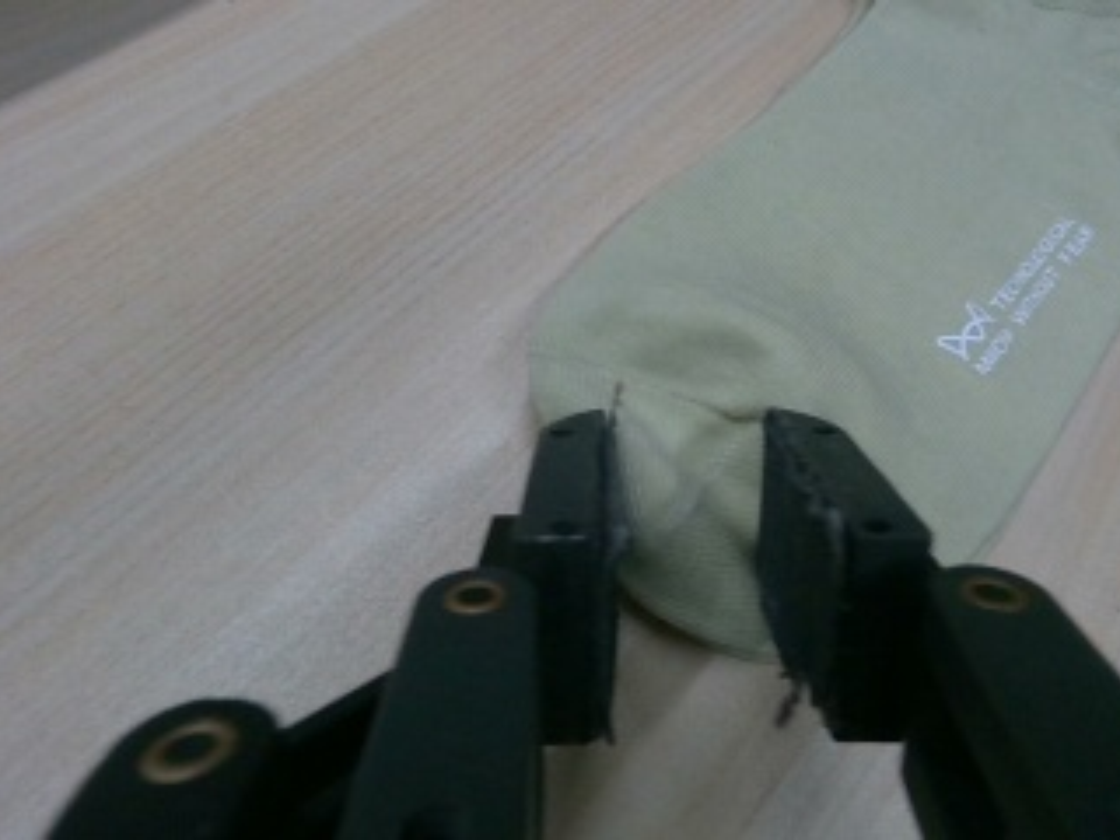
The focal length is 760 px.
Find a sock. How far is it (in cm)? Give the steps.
Pixel: (876, 274)
Opposite edges: (773, 106), (1055, 436)
Size in pixels = √((1055 - 773)² + (436 - 106)²) = 434 px
Actual size ≈ 8.5 cm
Depth = focal length · actual size / size in pixels = 760 · 8.5 / 434 = 14.9 cm
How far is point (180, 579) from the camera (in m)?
0.104
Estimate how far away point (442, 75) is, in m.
0.150
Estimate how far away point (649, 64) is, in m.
0.159
